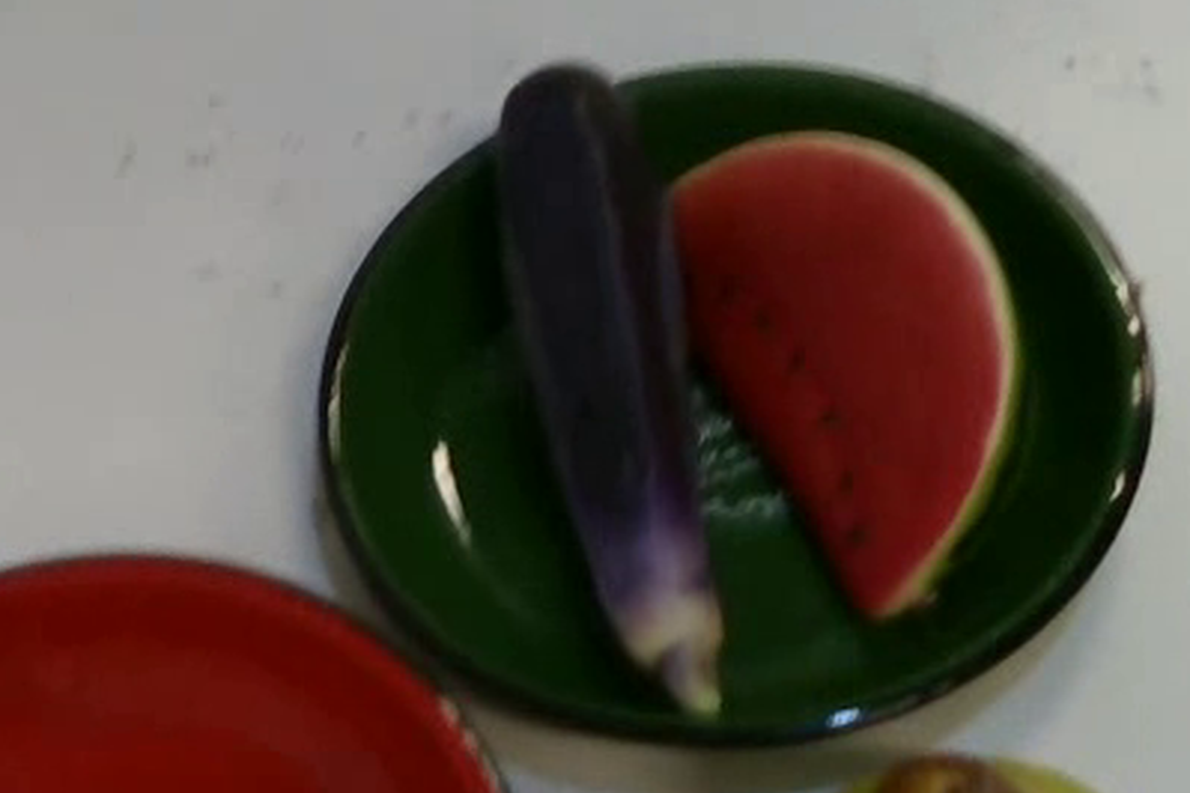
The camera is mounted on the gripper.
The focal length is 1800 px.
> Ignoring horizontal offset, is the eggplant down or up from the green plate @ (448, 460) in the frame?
up
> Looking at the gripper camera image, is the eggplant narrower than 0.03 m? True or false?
false
